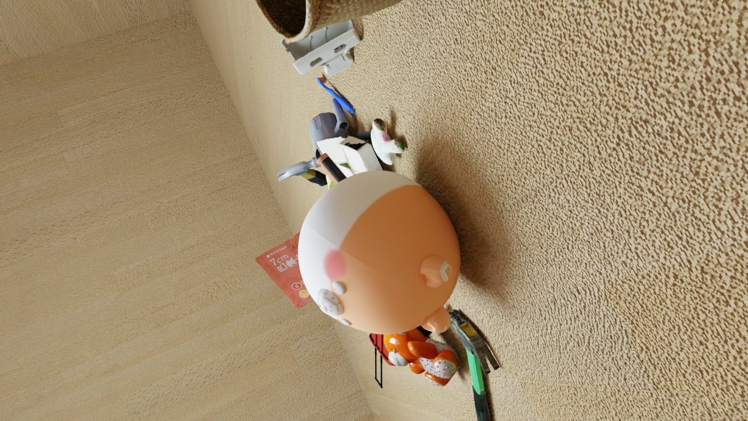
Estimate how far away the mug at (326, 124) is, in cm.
119.9
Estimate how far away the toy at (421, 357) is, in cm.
113.1
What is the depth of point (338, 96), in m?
1.18
